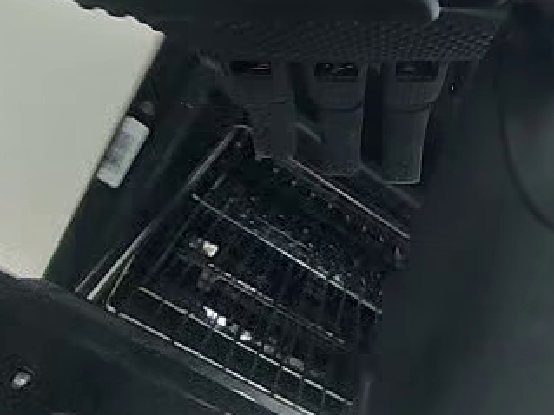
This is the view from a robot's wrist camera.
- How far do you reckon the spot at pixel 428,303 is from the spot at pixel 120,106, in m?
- Best guess: 0.37 metres.
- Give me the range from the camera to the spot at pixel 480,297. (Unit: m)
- Somewhere near 0.07 metres.
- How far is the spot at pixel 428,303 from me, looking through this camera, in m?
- The camera is 0.08 metres from the spot at pixel 428,303.
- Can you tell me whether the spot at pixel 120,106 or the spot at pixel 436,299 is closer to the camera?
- I'd say the spot at pixel 436,299.
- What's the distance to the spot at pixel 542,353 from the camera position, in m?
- 0.06 metres.
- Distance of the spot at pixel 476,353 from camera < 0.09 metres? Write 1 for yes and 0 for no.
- 1
